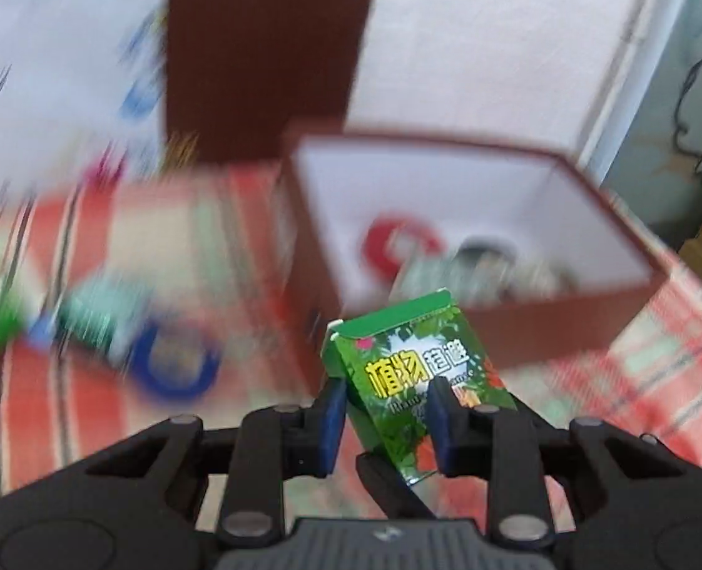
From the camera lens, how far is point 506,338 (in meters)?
0.298

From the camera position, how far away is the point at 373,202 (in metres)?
0.416

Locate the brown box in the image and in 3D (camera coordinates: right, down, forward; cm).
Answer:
(524, 329), at (11.5, 3.0, 29.4)

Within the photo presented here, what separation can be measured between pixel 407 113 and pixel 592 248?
29.5 cm

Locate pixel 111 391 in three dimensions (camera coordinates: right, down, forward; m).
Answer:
(-0.157, 0.069, 0.270)

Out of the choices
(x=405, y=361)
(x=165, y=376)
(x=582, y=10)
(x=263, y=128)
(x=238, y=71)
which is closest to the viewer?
(x=405, y=361)

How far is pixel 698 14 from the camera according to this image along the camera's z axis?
597 mm

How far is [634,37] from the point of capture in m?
0.595

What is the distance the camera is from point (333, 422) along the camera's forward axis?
11.2cm

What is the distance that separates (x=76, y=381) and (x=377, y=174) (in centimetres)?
29.0

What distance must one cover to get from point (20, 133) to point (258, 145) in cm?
25.7

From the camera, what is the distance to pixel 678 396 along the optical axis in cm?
35.5

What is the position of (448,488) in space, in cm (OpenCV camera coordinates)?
(6.0, 12.8, 26.9)

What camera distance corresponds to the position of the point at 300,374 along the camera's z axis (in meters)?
0.315

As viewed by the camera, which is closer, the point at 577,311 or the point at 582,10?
the point at 577,311

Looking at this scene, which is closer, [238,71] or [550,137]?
[238,71]

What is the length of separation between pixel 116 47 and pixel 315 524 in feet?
1.414

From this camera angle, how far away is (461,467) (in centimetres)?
9.7
